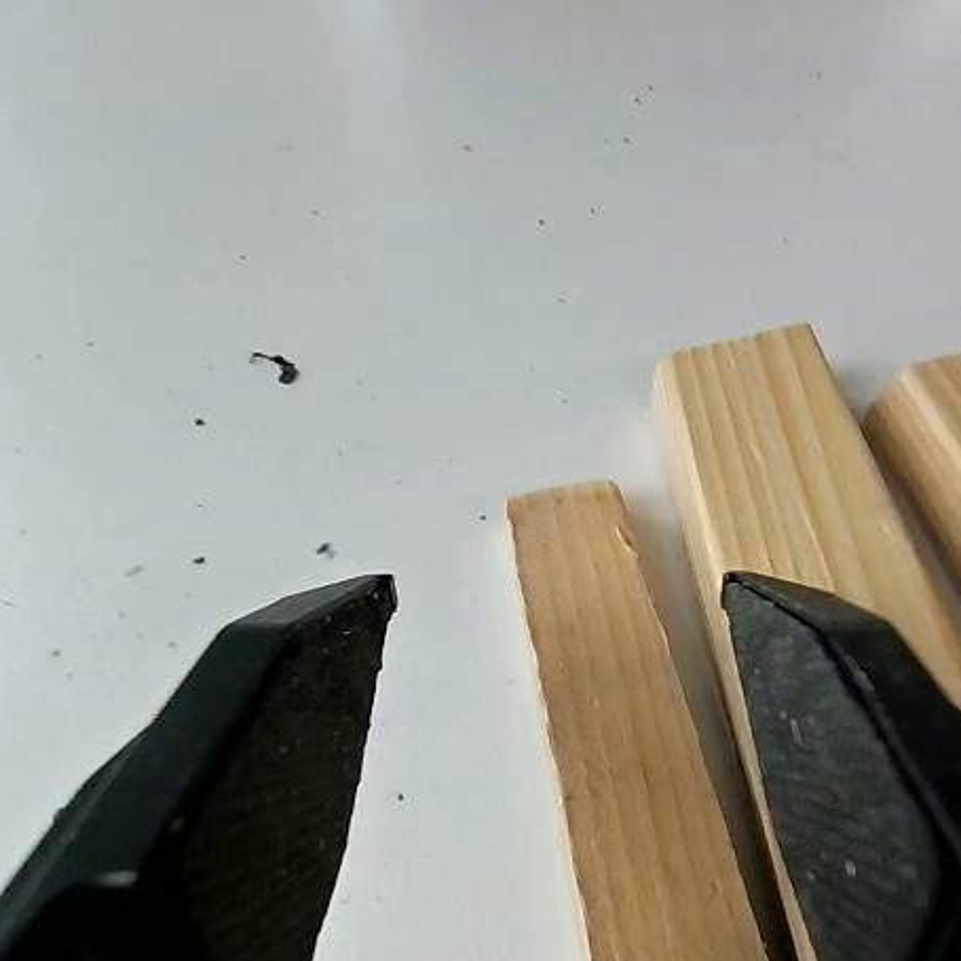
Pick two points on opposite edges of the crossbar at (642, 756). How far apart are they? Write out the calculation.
True size: about 2.5 cm
Edge pixels: (556, 779), (701, 741)
Size in pixels = sqrt((701 - 556)^2 + (779 - 741)^2) = 150 px
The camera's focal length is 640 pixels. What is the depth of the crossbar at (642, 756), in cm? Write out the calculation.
Distance from the camera = focal length * true size / size in pixels = 640 * 2.5 / 150 = 10.7 cm
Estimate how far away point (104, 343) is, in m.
0.163
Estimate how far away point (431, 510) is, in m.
0.137
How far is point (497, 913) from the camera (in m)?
0.097
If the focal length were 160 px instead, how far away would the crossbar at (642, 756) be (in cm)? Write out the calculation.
Distance from the camera = focal length * true size / size in pixels = 160 * 2.5 / 150 = 2.7 cm
